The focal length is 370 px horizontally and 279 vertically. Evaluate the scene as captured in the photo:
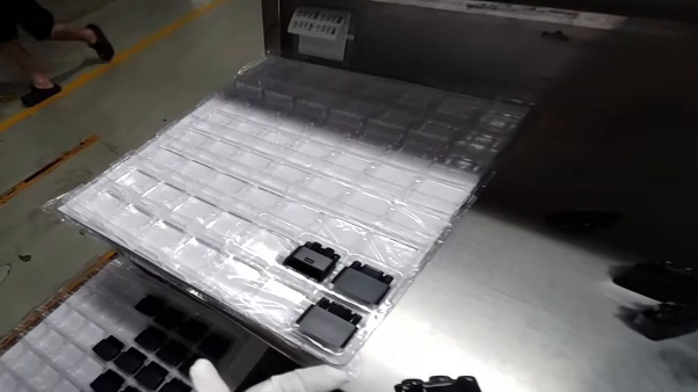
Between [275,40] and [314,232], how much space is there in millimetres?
505

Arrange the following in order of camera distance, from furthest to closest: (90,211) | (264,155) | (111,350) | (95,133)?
(95,133), (111,350), (264,155), (90,211)

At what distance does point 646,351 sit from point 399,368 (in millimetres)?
270

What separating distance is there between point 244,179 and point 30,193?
5.090ft

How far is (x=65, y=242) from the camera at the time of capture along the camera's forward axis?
121.3 centimetres

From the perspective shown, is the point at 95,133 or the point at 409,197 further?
the point at 95,133

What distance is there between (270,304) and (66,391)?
1.939 feet

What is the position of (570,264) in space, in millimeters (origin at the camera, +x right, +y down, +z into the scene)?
(262, 118, 585)

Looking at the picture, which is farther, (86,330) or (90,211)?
(86,330)

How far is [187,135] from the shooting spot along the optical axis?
554 millimetres

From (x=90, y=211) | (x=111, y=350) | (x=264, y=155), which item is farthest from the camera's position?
(x=111, y=350)

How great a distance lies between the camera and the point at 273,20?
2.175 ft

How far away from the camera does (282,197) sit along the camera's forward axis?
495 millimetres

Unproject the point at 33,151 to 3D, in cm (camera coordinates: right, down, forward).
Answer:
(-157.8, -32.8, 152.0)

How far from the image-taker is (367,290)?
1.333 feet

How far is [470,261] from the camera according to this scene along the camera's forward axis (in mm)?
551

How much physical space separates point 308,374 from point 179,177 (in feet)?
1.268

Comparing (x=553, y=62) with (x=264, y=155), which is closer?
(x=264, y=155)

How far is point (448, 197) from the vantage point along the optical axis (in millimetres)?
527

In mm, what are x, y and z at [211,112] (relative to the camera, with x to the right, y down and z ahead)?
(-224, -189, 597)

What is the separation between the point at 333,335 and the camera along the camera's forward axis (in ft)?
1.186

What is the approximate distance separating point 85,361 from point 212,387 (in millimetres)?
688

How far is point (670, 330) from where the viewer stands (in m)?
0.518
